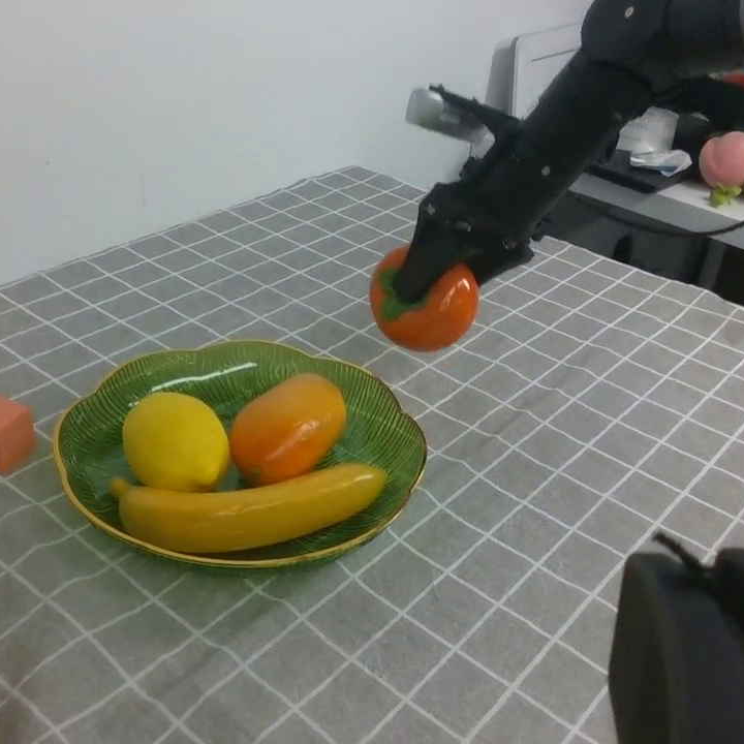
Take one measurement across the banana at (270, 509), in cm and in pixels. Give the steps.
Real span ≈ 16.2 cm
Edges: (121, 518), (370, 503)
Span in the image = sqrt((370 - 121)^2 + (518 - 503)^2) = 249 px
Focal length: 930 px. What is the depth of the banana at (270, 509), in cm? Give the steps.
Distance = focal length * real span / span in the image = 930 * 16.2 / 249 = 60.5 cm
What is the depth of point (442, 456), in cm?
72.1
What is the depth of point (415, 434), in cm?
66.1
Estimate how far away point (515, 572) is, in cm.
61.9
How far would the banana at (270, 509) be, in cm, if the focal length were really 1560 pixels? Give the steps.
Distance = focal length * real span / span in the image = 1560 * 16.2 / 249 = 101.5 cm
